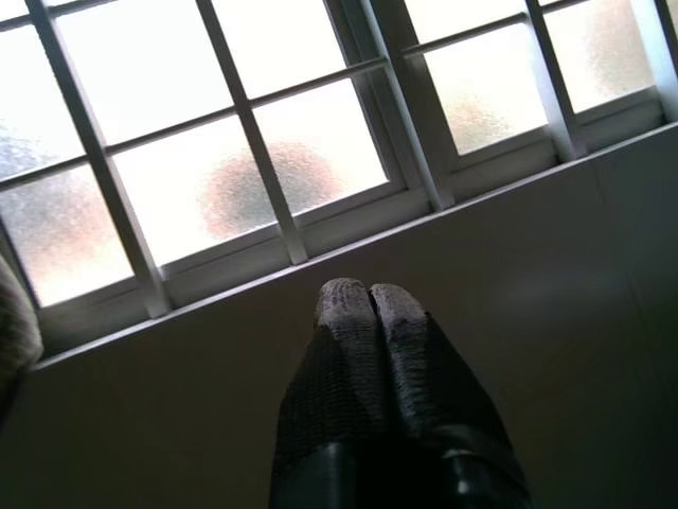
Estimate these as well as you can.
distance to point (120, 256) minus distance to point (392, 291) = 39.0 centimeters
sensor-to-point (87, 223) distance = 47.4 centimeters
less depth (point (311, 368) vs point (130, 242)) = point (311, 368)
point (495, 427) or point (427, 168) farther away = point (427, 168)
estimated 3D distance, point (311, 368) to point (495, 427) = 2.8 centimeters
measured distance point (130, 242) to point (120, 256) = 5.3 centimeters
